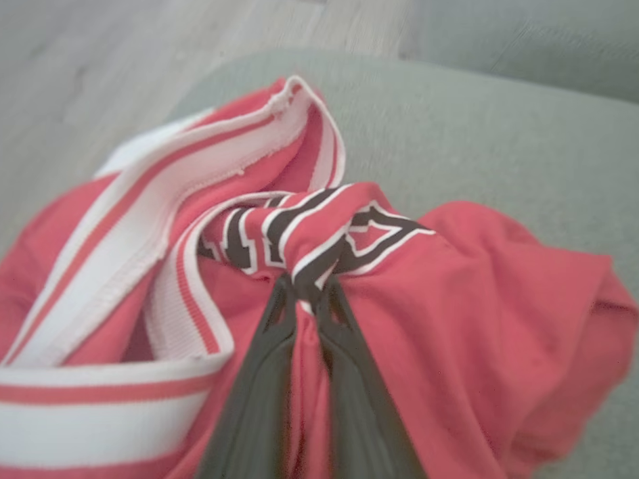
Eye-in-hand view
Operator: Estimate the true distance between pixel (x=609, y=157) and pixel (x=21, y=12).
(A) 137.7 centimeters
(B) 91.0 centimeters
Robot: (A)
Operator: Estimate the true distance between pixel (x=605, y=187) and pixel (x=356, y=156).
(A) 17.9 centimeters
(B) 26.0 centimeters
(C) 12.3 centimeters
(D) 8.4 centimeters
Robot: (C)
Operator: Estimate the true distance between pixel (x=290, y=152) and pixel (x=216, y=36).
(A) 388.5 centimeters
(B) 147.9 centimeters
(C) 239.7 centimeters
(D) 91.3 centimeters
Robot: (D)
Operator: What's the depth to pixel (x=609, y=157)?
(A) 30.1 centimeters
(B) 17.5 centimeters
Robot: (B)
Operator: How far off is pixel (x=21, y=12) from whoever took this picture?
(A) 19.2 centimeters
(B) 190.4 centimeters
(C) 41.3 centimeters
(D) 88.7 centimeters
Robot: (D)
Operator: Say the depth of pixel (x=290, y=152).
(A) 13.6 centimeters
(B) 6.6 centimeters
(C) 28.0 centimeters
Robot: (A)
Operator: Of pixel (x=605, y=187) and pixel (x=431, y=103), which lies nearer to the camera?
(A) pixel (x=605, y=187)
(B) pixel (x=431, y=103)
Robot: (A)
